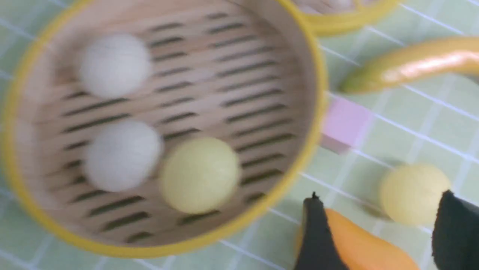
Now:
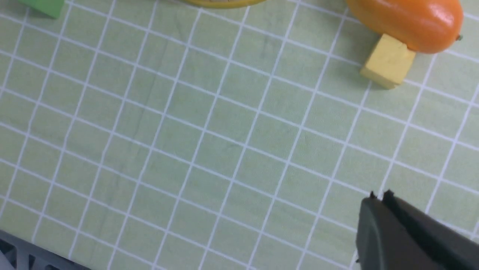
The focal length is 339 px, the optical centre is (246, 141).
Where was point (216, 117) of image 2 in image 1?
out of view
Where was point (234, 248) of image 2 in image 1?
out of view
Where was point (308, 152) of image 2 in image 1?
out of view
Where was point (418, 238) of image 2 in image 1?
on the gripper
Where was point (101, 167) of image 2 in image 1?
out of view
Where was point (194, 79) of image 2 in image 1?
out of view
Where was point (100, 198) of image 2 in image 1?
out of view
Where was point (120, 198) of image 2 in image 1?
out of view
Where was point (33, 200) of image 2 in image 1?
out of view
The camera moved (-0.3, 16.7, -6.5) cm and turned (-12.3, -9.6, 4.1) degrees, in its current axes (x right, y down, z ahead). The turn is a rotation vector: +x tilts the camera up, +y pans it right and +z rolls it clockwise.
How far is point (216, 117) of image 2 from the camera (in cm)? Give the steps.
Same point in image 1: out of view, so can't triangulate
Depth by eye ~ 37.4 cm
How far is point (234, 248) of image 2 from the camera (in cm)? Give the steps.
Same point in image 1: out of view, so can't triangulate
Depth by eye ~ 37.4 cm
